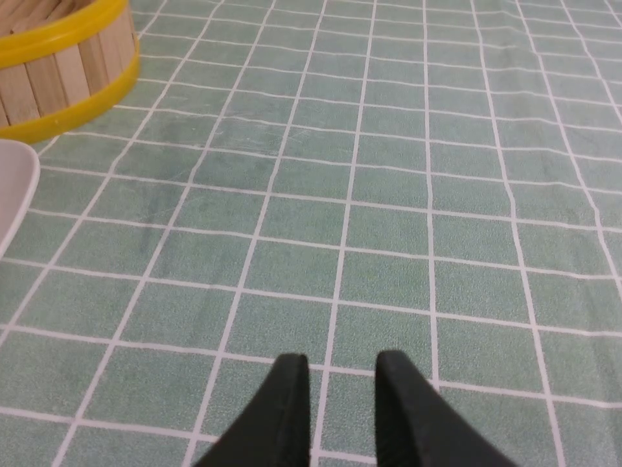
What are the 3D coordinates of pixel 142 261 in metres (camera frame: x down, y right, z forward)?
(0.015, -0.088, 0.308)

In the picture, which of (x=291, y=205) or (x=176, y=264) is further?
(x=291, y=205)

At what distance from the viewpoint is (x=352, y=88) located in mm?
463

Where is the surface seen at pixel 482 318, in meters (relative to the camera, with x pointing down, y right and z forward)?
(0.042, 0.085, 0.289)

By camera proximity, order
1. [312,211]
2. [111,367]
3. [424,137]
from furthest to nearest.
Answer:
[424,137], [312,211], [111,367]

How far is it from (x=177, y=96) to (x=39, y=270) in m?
0.19

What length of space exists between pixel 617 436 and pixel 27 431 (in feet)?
0.79

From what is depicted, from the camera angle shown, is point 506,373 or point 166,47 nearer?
point 506,373

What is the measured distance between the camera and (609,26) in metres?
0.58

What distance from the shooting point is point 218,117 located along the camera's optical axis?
16.55 inches

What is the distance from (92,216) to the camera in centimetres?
33.3

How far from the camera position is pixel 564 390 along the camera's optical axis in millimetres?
259

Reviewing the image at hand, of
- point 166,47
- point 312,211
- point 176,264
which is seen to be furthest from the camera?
point 166,47

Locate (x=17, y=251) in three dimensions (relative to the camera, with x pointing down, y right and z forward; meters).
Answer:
(0.010, -0.153, 0.309)

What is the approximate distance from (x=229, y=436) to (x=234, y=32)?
0.49 meters

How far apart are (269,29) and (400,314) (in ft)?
1.13

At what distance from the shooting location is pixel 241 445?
8.1 centimetres

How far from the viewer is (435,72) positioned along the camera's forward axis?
48.9 cm

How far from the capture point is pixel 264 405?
92 mm

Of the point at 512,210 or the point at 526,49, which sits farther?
the point at 526,49

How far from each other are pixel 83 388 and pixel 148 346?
0.03 metres

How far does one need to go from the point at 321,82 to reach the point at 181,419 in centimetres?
30.6

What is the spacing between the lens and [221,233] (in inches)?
12.86
